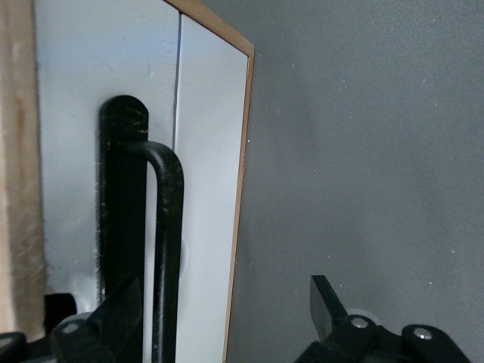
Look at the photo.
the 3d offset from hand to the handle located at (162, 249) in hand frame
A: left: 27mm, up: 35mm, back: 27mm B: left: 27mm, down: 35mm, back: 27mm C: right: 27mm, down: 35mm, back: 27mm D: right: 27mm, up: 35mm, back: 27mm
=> A
